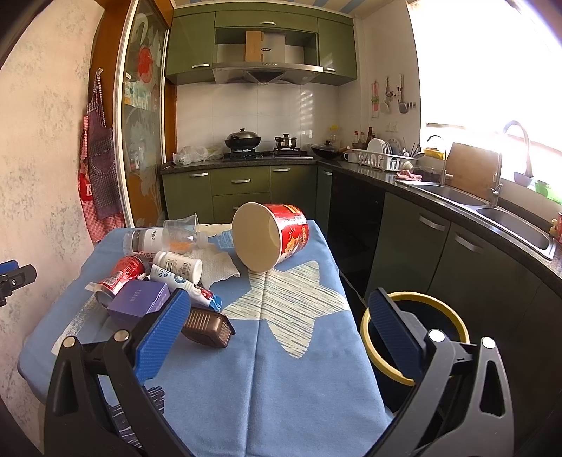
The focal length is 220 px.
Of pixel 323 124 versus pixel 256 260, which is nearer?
pixel 256 260

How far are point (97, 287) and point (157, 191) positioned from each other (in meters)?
1.424

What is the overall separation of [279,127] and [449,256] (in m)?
1.888

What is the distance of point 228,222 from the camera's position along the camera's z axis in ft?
5.687

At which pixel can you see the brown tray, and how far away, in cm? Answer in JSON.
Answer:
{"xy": [207, 325], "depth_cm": 21.9}

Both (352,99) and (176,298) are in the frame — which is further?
(352,99)

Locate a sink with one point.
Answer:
(509, 225)

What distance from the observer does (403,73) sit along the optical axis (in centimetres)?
109.7

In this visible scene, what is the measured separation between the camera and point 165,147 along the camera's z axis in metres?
1.578

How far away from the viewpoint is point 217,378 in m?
0.204

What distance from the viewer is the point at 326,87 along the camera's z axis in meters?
1.883

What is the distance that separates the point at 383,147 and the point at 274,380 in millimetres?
1541

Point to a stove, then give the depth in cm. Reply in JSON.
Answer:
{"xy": [267, 153], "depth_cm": 177.2}

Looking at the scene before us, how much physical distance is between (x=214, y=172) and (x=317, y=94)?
1361 mm

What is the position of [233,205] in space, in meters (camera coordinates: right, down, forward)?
(-0.356, -0.207, 1.690)

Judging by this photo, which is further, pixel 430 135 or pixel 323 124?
pixel 323 124

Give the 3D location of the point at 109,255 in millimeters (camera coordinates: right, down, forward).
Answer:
(-445, 64, 442)

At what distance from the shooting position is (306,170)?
1.686 metres

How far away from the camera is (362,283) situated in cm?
118.9

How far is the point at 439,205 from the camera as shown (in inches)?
23.46
